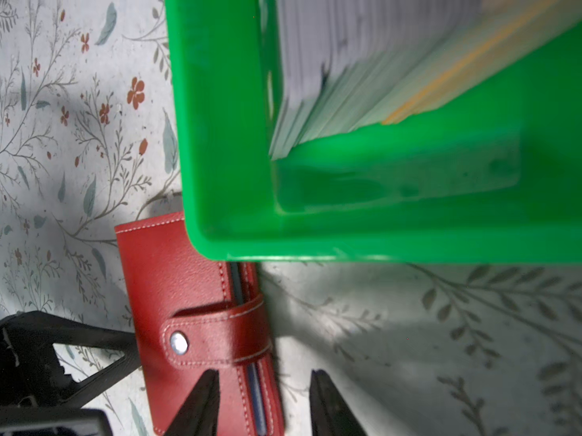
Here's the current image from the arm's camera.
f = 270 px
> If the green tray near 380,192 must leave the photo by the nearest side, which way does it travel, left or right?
right
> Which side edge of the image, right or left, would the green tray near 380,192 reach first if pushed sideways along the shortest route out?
right
